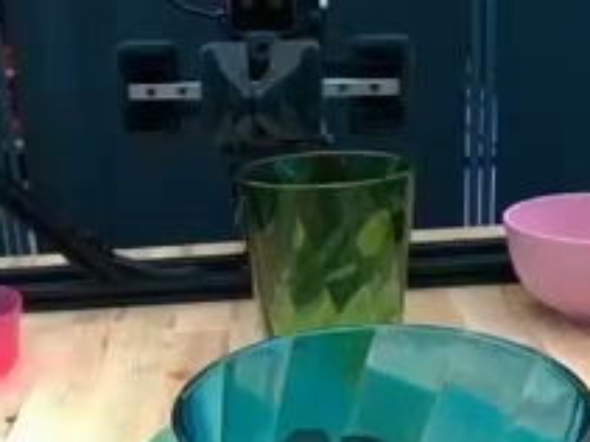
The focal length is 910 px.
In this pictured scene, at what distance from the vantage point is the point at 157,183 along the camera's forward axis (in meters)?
1.611

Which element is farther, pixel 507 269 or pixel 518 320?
pixel 507 269

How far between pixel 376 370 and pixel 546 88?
1526mm

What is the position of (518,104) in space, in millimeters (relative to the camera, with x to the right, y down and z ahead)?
(391, -199, 1653)

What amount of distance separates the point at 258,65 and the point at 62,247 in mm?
309

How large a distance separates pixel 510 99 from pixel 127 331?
1.115 metres

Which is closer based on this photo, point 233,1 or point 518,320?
point 233,1

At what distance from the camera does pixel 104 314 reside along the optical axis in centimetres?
74.1

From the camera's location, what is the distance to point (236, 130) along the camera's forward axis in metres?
0.562

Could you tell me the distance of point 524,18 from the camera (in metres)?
1.616

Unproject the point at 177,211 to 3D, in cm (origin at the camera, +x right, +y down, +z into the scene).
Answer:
(-20.9, -1.4, 161.8)

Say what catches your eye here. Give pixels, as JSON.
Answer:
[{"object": "teal bowl", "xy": [384, 426]}]

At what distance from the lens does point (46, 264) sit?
0.846 meters

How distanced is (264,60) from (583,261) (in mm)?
265

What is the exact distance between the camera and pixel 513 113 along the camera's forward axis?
165.6cm

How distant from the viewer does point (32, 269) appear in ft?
2.671

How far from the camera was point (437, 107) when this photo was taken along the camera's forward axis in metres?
1.661
